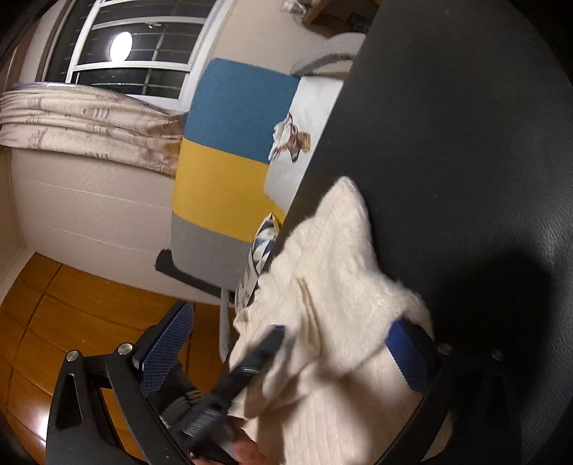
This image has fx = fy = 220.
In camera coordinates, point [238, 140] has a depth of 79 cm.
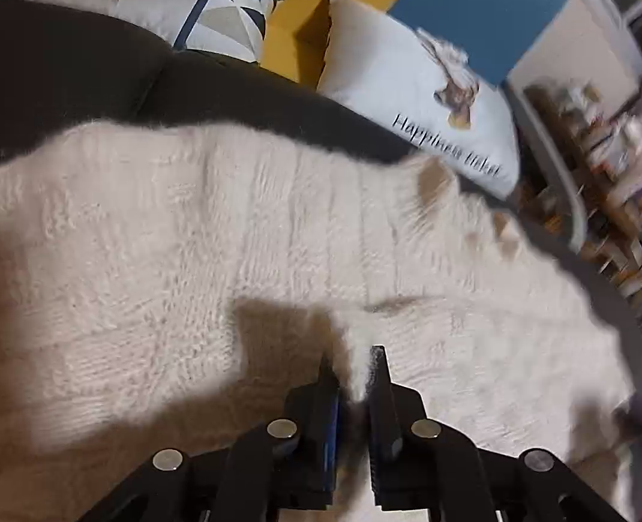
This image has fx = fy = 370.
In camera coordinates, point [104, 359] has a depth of 9 cm.
